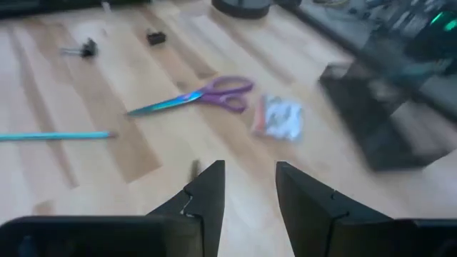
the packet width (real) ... 8.0 cm.
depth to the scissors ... 37.0 cm.
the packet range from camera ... 36.7 cm.
